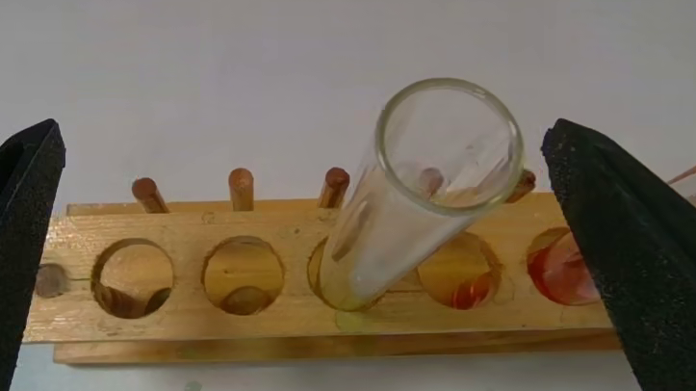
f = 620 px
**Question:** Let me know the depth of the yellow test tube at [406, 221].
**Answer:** 3.4 inches

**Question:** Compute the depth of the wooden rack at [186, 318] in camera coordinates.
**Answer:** 6.5 inches

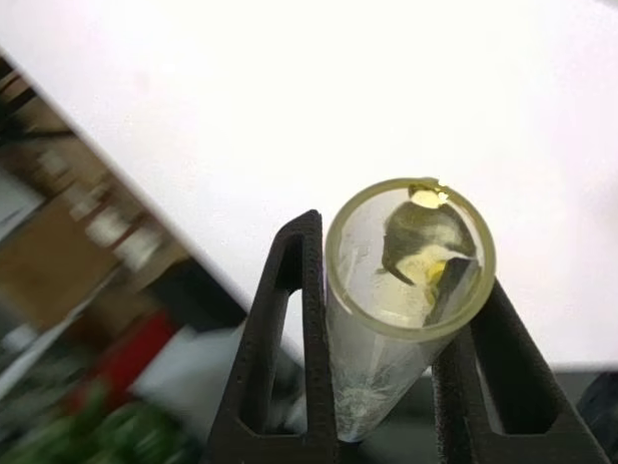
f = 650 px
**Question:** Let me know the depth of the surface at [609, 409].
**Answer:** 14.3 inches

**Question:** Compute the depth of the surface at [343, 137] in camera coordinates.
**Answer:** 12.9 inches

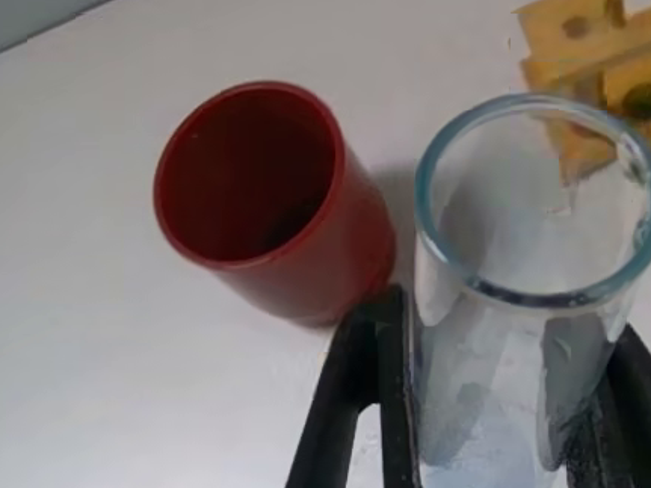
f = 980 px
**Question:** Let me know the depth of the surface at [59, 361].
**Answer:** 19.9 inches

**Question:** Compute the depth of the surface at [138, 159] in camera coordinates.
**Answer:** 21.3 inches

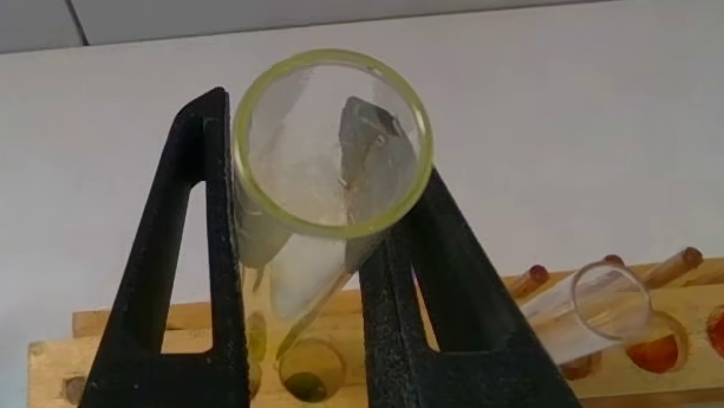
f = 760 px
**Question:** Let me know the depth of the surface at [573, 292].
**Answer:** 11.2 inches

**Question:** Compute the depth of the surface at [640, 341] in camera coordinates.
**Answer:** 11.6 inches

